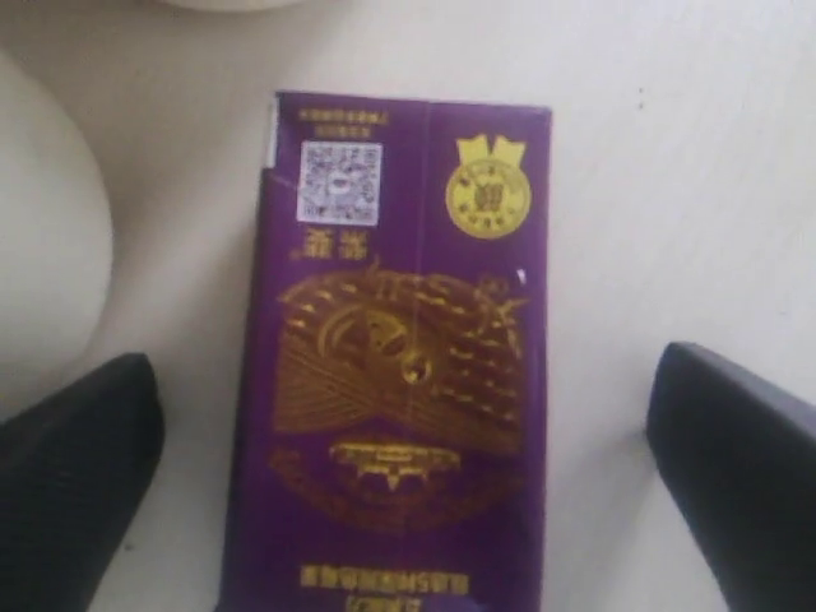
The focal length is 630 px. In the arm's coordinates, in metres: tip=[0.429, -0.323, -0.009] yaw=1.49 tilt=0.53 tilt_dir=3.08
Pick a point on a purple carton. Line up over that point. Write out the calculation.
Purple carton: at (402, 344)
Spot straight below the gripper: (414, 444)
Offset right in the picture ≈ -0.001 m
Offset up in the picture ≈ 0.017 m
Picture right, in the arm's axes = (cos(yaw), sin(yaw)) = (cos(1.49), sin(1.49)) = (0.081, 0.997)
Picture up, in the arm's axes = (-sin(yaw), cos(yaw)) = (-0.997, 0.081)
Move = offset right × picture right + offset up × picture up = -0.001 × (0.081, 0.997) + 0.017 × (-0.997, 0.081) = (-0.017, 0.000) m
New position = tip + move = (0.429, -0.323) + (-0.017, 0.000) = (0.412, -0.323) m
Length of the move = √((-0.017)² + 0.000²) = 0.017 m
Lined up before the move (within 0.02 m)? 0.017 < 0.02, so yes
